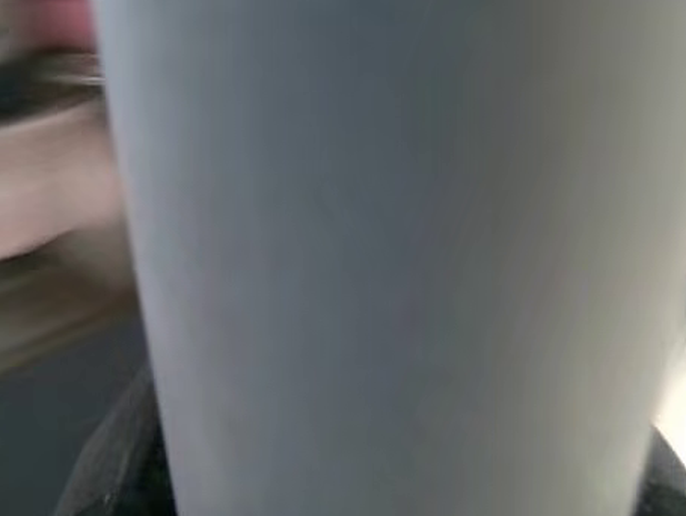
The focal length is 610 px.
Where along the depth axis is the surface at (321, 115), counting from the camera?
48 mm.
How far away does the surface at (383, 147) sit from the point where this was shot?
48 mm.
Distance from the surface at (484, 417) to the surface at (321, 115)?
30 mm.
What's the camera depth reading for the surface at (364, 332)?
53 mm.
